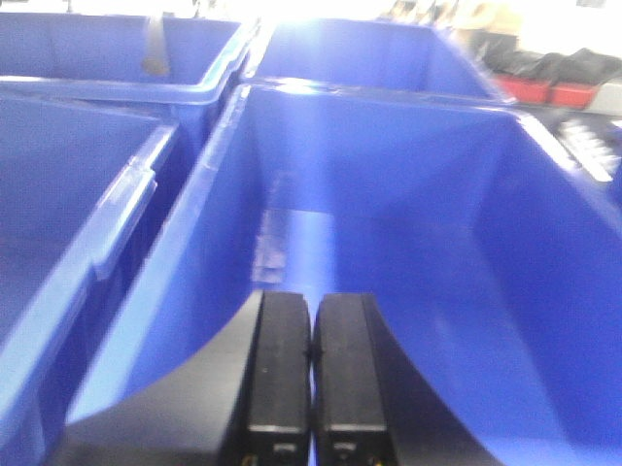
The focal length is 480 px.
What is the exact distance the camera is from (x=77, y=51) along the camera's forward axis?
0.789 metres

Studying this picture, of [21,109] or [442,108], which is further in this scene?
[442,108]

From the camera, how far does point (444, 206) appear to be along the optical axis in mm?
638

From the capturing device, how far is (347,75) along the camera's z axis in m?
0.969

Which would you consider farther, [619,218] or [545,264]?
[545,264]

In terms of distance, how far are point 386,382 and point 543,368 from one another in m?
0.440

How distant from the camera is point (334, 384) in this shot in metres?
0.084

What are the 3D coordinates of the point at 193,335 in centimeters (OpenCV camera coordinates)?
(-7.7, 9.0, 35.0)

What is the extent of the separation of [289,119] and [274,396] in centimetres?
52.4

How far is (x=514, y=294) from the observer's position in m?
0.521

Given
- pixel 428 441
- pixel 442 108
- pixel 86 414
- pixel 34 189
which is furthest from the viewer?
pixel 442 108

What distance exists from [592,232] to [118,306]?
38.7 cm

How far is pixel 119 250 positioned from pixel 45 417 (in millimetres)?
108

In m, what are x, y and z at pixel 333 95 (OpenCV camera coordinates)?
(0.041, -0.139, 0.573)

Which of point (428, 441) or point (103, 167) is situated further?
point (103, 167)

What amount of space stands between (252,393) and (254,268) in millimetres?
468

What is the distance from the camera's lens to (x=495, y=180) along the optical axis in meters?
0.597

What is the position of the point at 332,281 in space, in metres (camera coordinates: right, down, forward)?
(0.038, 0.079, 0.547)

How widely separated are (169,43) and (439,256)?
1.811ft

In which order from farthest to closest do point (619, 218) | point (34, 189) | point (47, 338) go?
1. point (34, 189)
2. point (619, 218)
3. point (47, 338)

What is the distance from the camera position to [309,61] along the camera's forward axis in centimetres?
96.0

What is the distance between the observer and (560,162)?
18.71 inches

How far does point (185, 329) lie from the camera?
0.325 m
